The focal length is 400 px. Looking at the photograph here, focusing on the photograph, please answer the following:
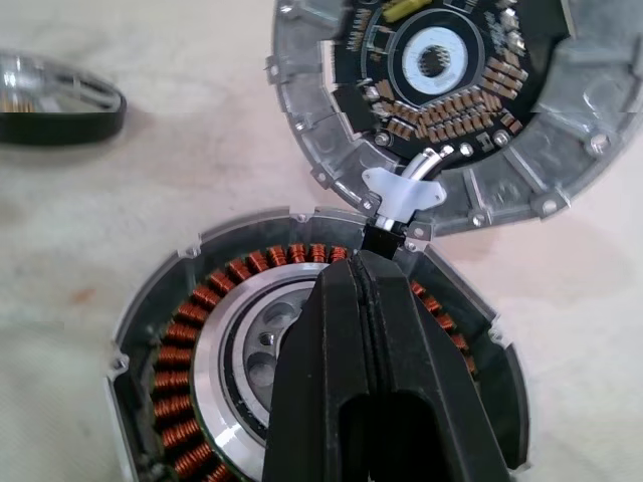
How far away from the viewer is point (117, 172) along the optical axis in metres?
0.165

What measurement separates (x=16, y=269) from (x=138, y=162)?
0.215 feet

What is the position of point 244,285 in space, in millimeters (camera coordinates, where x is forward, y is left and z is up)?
(110, 20, -12)

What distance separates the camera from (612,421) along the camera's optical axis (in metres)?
0.122

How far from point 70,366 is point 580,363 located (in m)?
0.160

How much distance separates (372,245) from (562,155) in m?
0.052

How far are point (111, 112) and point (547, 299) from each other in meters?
0.199

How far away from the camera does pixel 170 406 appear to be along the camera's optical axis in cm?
9.3

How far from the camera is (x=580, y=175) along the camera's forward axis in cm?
9.1

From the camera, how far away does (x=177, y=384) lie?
3.79 inches

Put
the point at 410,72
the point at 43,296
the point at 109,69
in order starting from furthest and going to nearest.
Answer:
the point at 109,69
the point at 43,296
the point at 410,72

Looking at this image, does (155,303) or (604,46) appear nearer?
(604,46)

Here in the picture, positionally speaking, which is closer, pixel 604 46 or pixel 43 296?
pixel 604 46

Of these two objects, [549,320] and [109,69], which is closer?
[549,320]

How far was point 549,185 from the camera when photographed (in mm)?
95

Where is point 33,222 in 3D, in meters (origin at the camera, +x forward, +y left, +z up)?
(0.141, 0.101, 0.007)

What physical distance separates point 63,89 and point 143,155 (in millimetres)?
53

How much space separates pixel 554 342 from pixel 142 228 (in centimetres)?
15.3

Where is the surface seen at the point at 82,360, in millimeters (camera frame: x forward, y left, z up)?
(110, 65, -34)

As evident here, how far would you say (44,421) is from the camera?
0.323 ft

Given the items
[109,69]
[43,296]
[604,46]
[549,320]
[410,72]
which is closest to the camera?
[604,46]

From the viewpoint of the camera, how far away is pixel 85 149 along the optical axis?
0.172m

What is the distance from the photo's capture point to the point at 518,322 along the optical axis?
0.142 meters
